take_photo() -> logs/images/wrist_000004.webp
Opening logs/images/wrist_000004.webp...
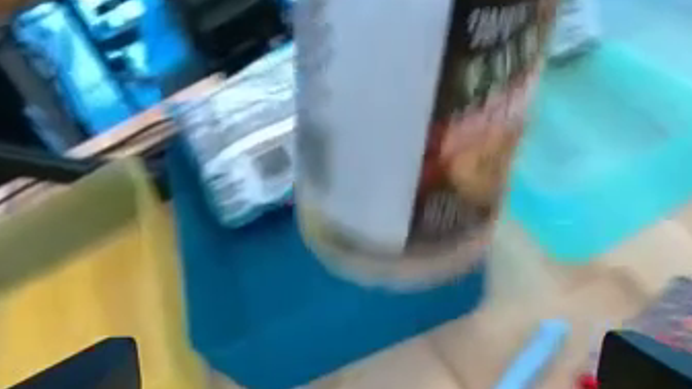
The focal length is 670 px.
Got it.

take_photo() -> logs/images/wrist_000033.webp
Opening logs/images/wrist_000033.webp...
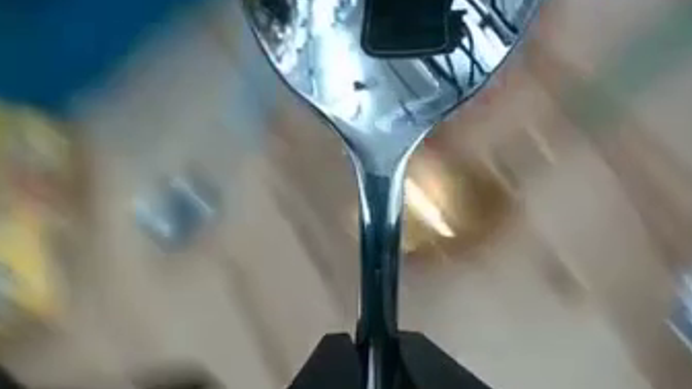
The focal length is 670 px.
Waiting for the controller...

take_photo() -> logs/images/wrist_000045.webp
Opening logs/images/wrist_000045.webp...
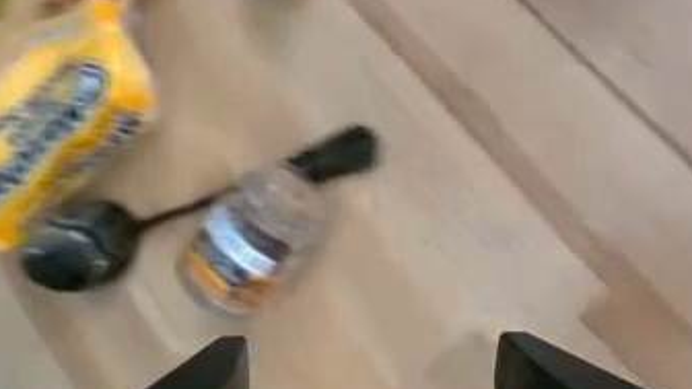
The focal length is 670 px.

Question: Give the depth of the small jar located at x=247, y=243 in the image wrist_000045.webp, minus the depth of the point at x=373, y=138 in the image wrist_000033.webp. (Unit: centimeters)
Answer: 15.1 centimetres

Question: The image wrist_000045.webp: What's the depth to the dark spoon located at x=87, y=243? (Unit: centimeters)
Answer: 31.8 centimetres

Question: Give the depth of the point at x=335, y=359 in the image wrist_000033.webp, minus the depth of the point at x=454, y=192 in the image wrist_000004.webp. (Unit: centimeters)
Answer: -6.4 centimetres

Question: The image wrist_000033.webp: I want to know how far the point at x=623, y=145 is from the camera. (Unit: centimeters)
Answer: 25.6 centimetres

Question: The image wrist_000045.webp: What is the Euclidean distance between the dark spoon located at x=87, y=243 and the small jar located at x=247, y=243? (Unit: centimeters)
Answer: 10.9 centimetres

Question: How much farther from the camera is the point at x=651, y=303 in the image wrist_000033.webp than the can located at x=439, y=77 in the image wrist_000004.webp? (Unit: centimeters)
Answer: 9.8 centimetres

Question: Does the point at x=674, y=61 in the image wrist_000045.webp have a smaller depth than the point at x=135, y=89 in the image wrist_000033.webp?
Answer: yes

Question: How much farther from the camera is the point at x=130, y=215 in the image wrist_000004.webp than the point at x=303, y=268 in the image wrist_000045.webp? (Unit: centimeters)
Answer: 30.0 centimetres

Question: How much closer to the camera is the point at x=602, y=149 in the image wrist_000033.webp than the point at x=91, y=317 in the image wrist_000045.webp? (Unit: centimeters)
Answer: 9.1 centimetres

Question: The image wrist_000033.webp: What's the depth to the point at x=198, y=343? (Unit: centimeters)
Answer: 32.0 centimetres

